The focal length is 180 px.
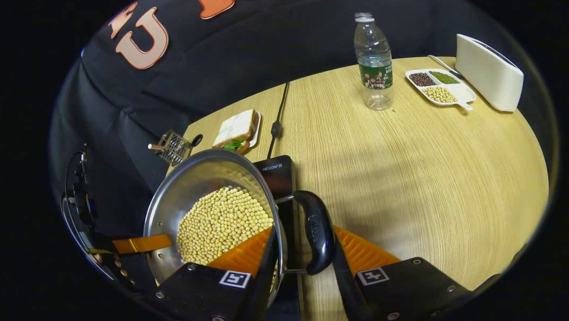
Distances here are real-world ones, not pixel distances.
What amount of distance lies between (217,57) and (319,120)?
0.413 meters

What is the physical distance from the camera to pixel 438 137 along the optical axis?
21.9 cm

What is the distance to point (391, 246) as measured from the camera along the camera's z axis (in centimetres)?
17.5

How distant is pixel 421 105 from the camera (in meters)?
0.266

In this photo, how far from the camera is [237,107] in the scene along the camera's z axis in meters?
0.529

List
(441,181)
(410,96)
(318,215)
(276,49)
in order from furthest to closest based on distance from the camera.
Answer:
(276,49) → (410,96) → (441,181) → (318,215)

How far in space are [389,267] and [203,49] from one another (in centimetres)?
65.6

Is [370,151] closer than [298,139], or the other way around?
[370,151]

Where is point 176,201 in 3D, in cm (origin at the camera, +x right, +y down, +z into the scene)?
(-18.7, 8.0, 24.7)

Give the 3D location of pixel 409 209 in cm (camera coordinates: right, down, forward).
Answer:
(17.6, 8.2, 18.9)

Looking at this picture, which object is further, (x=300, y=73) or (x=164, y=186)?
(x=300, y=73)

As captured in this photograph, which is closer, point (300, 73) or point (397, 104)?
point (397, 104)

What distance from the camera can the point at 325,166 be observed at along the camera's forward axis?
0.965 feet

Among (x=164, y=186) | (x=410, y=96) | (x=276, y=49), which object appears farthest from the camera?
(x=276, y=49)

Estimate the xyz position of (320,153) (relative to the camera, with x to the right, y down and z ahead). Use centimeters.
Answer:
(6.6, -1.4, 31.4)

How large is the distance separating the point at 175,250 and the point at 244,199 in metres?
0.186

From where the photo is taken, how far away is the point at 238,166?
199 millimetres

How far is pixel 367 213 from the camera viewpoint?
0.219 meters

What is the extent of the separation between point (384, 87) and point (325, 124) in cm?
15.0

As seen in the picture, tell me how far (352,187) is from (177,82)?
2.307 ft

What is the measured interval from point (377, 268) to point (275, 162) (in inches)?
9.17

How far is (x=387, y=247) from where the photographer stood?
0.582 ft

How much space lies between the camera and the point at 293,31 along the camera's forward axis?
359mm
